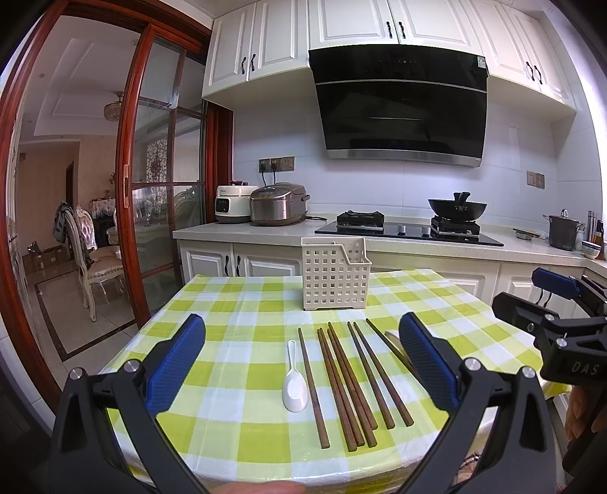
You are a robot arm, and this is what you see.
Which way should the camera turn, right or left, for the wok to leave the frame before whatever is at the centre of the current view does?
left
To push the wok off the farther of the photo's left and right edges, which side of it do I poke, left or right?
right
